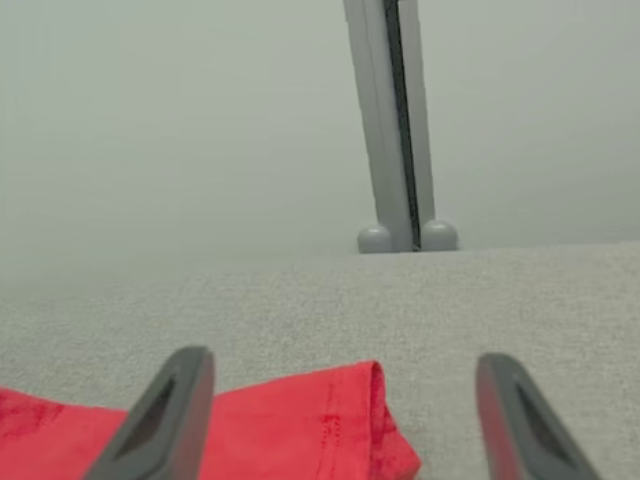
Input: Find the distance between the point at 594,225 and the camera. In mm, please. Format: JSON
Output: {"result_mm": 700}
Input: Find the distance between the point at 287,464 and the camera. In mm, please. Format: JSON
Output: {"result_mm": 226}
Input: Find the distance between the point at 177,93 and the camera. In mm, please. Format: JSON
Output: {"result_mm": 736}
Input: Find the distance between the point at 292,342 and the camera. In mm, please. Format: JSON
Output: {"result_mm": 365}
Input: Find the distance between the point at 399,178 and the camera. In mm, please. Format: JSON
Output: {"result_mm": 730}
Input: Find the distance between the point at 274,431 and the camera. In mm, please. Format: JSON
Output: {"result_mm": 243}
